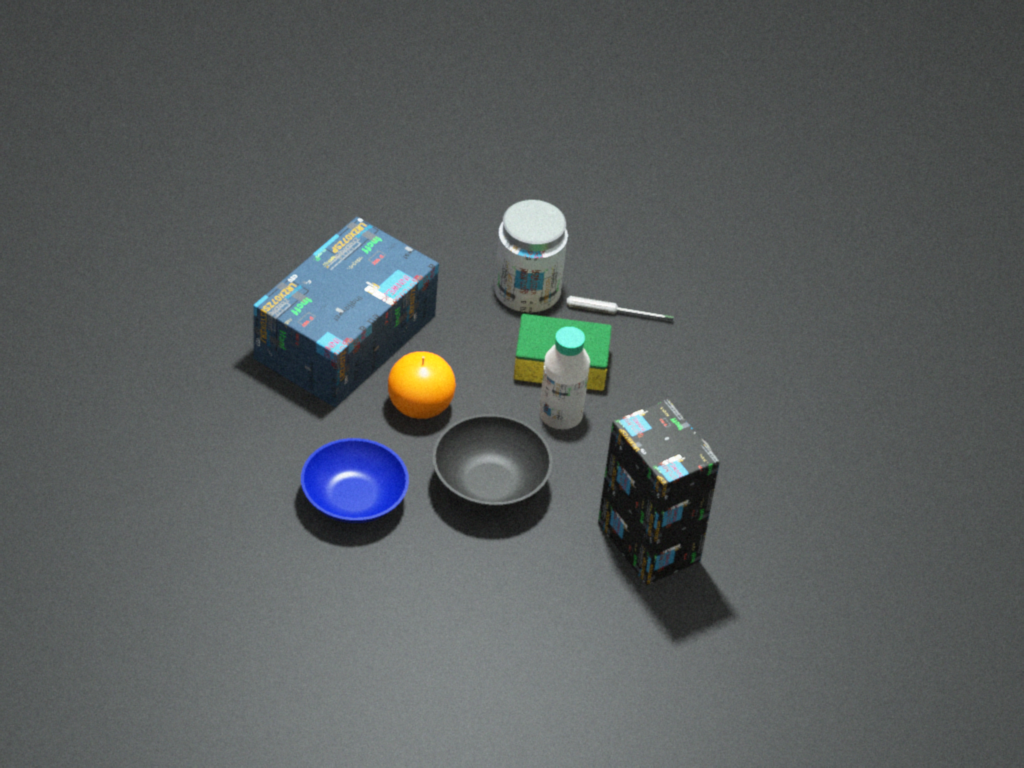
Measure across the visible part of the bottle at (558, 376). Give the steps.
Physical span ≈ 4.7 cm
Opposite edges: (543, 375), (587, 380)
Span in pixels = sqrt((587 - 543)^2 + (380 - 375)^2) = 44 px
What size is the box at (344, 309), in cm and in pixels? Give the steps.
Physical span ≈ 20.0 cm
Opposite edges: (277, 372), (412, 248)
Span in pixels = sqrt((412 - 277)^2 + (372 - 248)^2) = 183 px
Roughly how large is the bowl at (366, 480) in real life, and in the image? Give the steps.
Physical span ≈ 11.0 cm
Opposite edges: (301, 480), (408, 480)
Span in pixels = 408 - 301 = 107 px
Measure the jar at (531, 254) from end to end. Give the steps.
Physical span ≈ 12.5 cm
Opposite edges: (526, 311), (536, 200)
Span in pixels = sqrt((536 - 526)^2 + (311 - 200)^2) = 111 px
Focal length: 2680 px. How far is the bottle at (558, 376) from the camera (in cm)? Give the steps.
Depth = focal length * physical span / span in pixels = 2680 * 4.7 / 44 = 286.3 cm
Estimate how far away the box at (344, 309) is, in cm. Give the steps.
Depth = focal length * physical span / span in pixels = 2680 * 20.0 / 183 = 292.9 cm
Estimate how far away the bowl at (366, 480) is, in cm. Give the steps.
Depth = focal length * physical span / span in pixels = 2680 * 11.0 / 107 = 275.5 cm
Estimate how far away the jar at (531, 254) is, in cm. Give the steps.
Depth = focal length * physical span / span in pixels = 2680 * 12.5 / 111 = 301.8 cm
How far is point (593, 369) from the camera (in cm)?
288.0
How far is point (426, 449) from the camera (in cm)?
282.9
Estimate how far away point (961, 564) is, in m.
2.77
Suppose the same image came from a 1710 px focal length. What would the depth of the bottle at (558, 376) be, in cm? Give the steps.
Depth = focal length * physical span / span in pixels = 1710 * 4.7 / 44 = 182.7 cm
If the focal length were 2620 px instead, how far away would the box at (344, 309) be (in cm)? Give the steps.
Depth = focal length * physical span / span in pixels = 2620 * 20.0 / 183 = 286.3 cm
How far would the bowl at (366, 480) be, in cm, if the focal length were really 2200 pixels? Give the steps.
Depth = focal length * physical span / span in pixels = 2200 * 11.0 / 107 = 226.2 cm
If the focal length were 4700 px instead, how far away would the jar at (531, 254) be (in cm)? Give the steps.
Depth = focal length * physical span / span in pixels = 4700 * 12.5 / 111 = 529.3 cm
